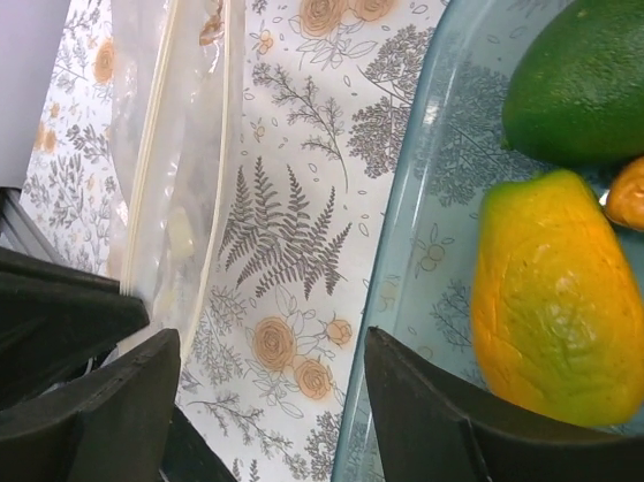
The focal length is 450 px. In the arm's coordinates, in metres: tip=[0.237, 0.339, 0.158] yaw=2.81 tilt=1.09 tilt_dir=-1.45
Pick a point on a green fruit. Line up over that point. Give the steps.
Green fruit: pixel (573, 108)
Spot straight below the gripper: (433, 324)
Gap right in the image ≈ 0.077 m
Gap up in the image ≈ 0.085 m
Image right, in the arm's axes = (cos(yaw), sin(yaw)) = (cos(2.81), sin(2.81)) = (-0.946, 0.326)
Image up, in the arm's axes = (-sin(yaw), cos(yaw)) = (-0.326, -0.946)
Move = gap right × image right + gap up × image up = 0.077 × (-0.946, 0.326) + 0.085 × (-0.326, -0.946) = (-0.101, -0.055) m
Goal = tip + move = (0.237, 0.339) + (-0.101, -0.055) = (0.136, 0.284) m
Distance to move = √((-0.101)² + (-0.055)²) = 0.115 m
Lined up before moving (within 0.02 m)? 0.115 ≥ 0.02, so no
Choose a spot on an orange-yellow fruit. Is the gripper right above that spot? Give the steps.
Orange-yellow fruit: pixel (555, 305)
Spot straight below the gripper: (433, 324)
Gap right in the image ≈ 0.069 m
Gap up in the image ≈ 0.010 m
Image right, in the arm's axes = (cos(yaw), sin(yaw)) = (cos(2.81), sin(2.81)) = (-0.946, 0.326)
Image up, in the arm's axes = (-sin(yaw), cos(yaw)) = (-0.326, -0.946)
Move = gap right × image right + gap up × image up = 0.069 × (-0.946, 0.326) + 0.010 × (-0.326, -0.946) = (-0.069, 0.013) m
Goal = tip + move = (0.237, 0.339) + (-0.069, 0.013) = (0.168, 0.352) m
Distance to move = √((-0.069)² + 0.013²) = 0.070 m
Lined up (within 0.02 m)? 0.070 ≥ 0.02, so no
